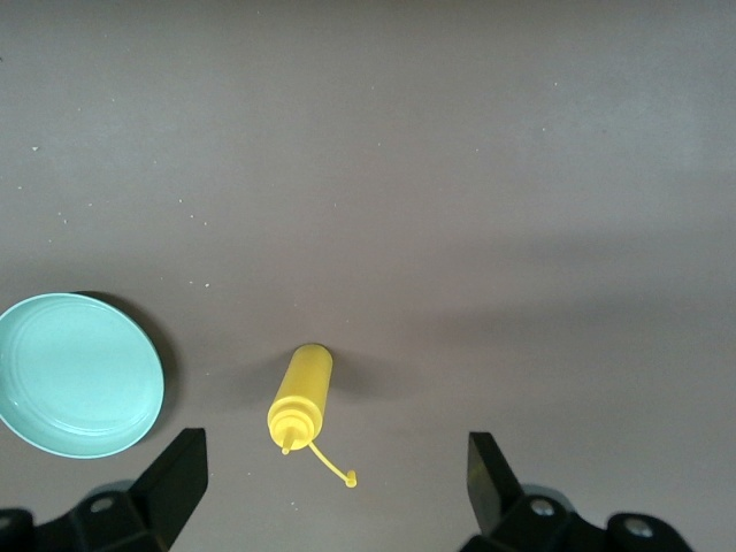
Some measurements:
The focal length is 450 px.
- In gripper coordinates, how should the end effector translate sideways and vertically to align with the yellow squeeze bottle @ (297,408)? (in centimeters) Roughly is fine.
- It's 5 cm to the left and 7 cm down in the gripper's frame.
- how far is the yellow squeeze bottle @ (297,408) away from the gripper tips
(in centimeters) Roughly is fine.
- It's 22 cm.
